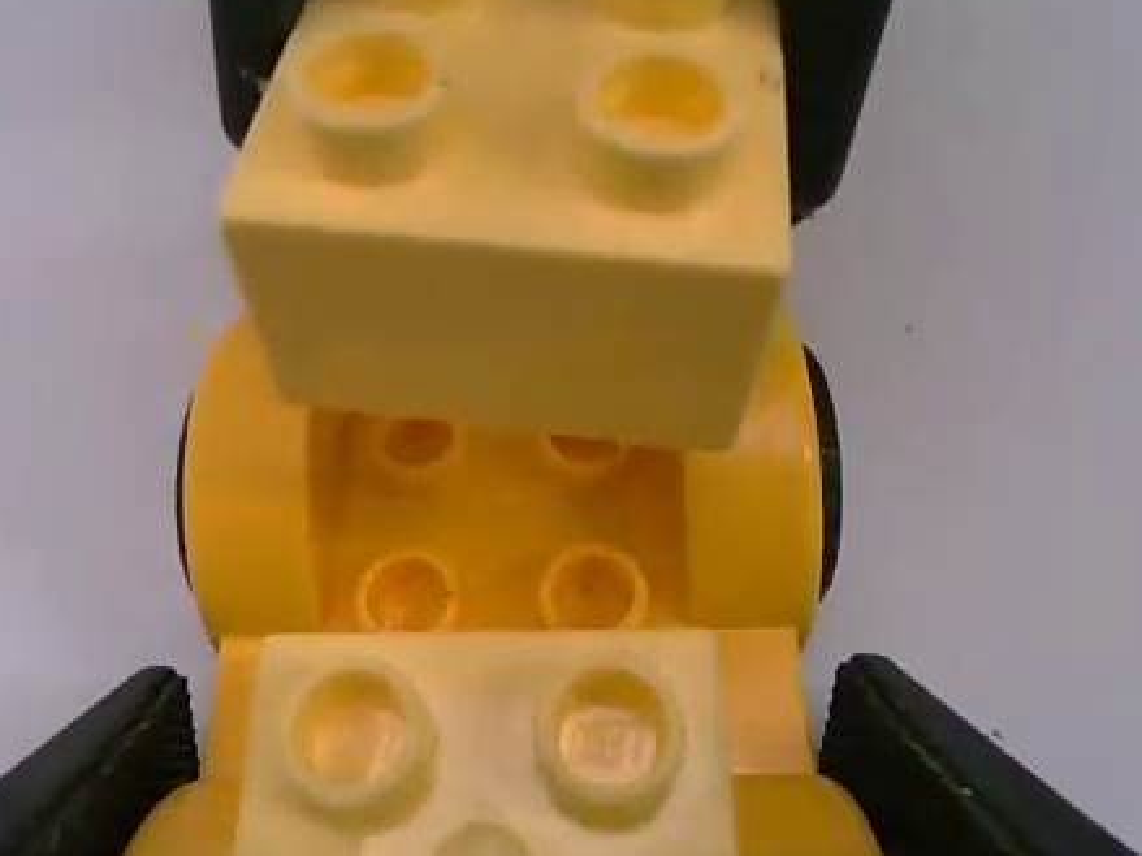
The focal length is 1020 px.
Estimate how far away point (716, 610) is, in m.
0.083
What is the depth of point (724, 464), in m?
0.081
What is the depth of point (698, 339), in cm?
6.0
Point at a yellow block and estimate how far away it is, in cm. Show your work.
Location: (508, 191)
Edges: (253, 126), (783, 183)
Span in the image = √((783 - 253)² + (183 - 126)²) = 533 px
Actual span ≈ 3.1 cm
Depth = focal length · actual span / span in the image = 1020 · 3.1 / 533 = 5.9 cm
